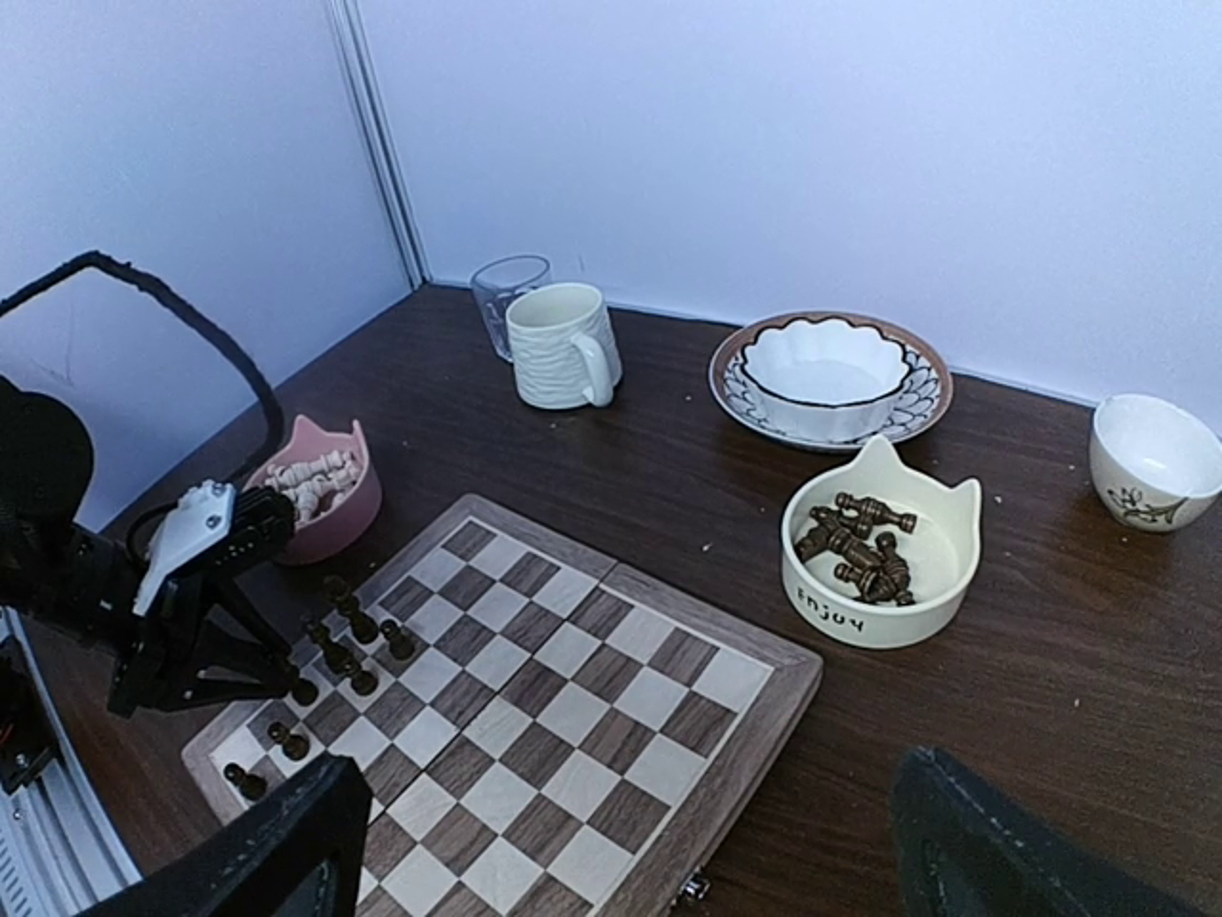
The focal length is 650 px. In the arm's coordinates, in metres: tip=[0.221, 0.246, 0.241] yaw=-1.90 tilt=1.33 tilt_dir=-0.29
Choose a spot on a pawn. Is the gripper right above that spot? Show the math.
Pawn: pixel (239, 774)
Spot straight below the gripper: below the picture
Gap right in the picture ~ -0.247 m
Gap up in the picture ~ 0.078 m
Picture right, in the arm's axes = (cos(yaw), sin(yaw)) = (cos(-1.90), sin(-1.90)) = (-0.323, -0.946)
Picture up, in the arm's axes = (-sin(yaw), cos(yaw)) = (0.946, -0.323)
Move = gap right * picture right + gap up * picture up = -0.247 * (-0.323, -0.946) + 0.078 * (0.946, -0.323) = (0.154, 0.208) m
Target = tip + move = (0.221, 0.246) + (0.154, 0.208) = (0.375, 0.454) m
Distance to move = sqrt(0.154**2 + 0.208**2) = 0.259 m
Lined up (within 0.02 m)? 0.259 >= 0.02, so no
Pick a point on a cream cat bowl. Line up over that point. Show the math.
Cream cat bowl: pixel (940, 553)
Spot straight below the gripper: below the picture
Gap right in the picture ~ 0.173 m
Gap up in the picture ~ 0.226 m
Picture right, in the arm's axes = (cos(yaw), sin(yaw)) = (cos(-1.90), sin(-1.90)) = (-0.323, -0.946)
Picture up, in the arm's axes = (-sin(yaw), cos(yaw)) = (0.946, -0.323)
Move = gap right * picture right + gap up * picture up = 0.173 * (-0.323, -0.946) + 0.226 * (0.946, -0.323) = (0.158, -0.237) m
Target = tip + move = (0.221, 0.246) + (0.158, -0.237) = (0.379, 0.009) m
Distance to move = sqrt(0.158**2 + (-0.237)**2) = 0.285 m
Lined up before moving (within 0.02 m)? 0.285 >= 0.02, so no
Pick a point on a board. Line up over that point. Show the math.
Board: pixel (587, 721)
Spot straight below the gripper: below the picture
Gap right in the picture ~ -0.054 m
Gap up in the picture ~ 0.130 m
Picture right, in the arm's axes = (cos(yaw), sin(yaw)) = (cos(-1.90), sin(-1.90)) = (-0.323, -0.946)
Picture up, in the arm's axes = (-sin(yaw), cos(yaw)) = (0.946, -0.323)
Move = gap right * picture right + gap up * picture up = -0.054 * (-0.323, -0.946) + 0.130 * (0.946, -0.323) = (0.140, 0.009) m
Target = tip + move = (0.221, 0.246) + (0.140, 0.009) = (0.361, 0.255) m
Distance to move = sqrt(0.140**2 + 0.009**2) = 0.140 m
Lined up before moving (within 0.02 m)? 0.140 >= 0.02, so no
